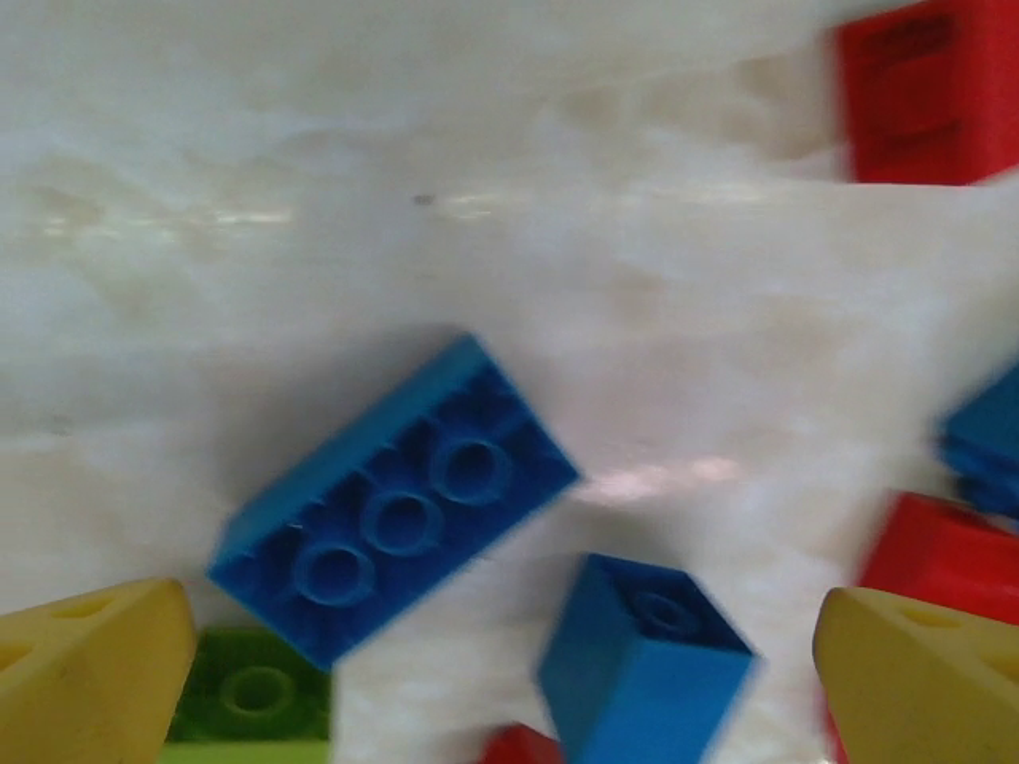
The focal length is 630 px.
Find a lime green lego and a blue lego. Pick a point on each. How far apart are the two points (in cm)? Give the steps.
Lime green lego: at (257, 704), depth ≈ 12.8 cm
Blue lego: at (384, 513), depth ≈ 12.0 cm
Offset across the image ≈ 5.0 cm
Depth offset = 12.8 - 12.0 = 0.8 cm
Distance = √(offset across the image² + depth offset²) = √(5.0² + 0.8²) = 5.1 cm
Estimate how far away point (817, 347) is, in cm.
14.9
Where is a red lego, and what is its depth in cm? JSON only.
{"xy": [940, 556], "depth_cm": 15.8}
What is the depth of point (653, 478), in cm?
15.1
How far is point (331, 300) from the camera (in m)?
0.122
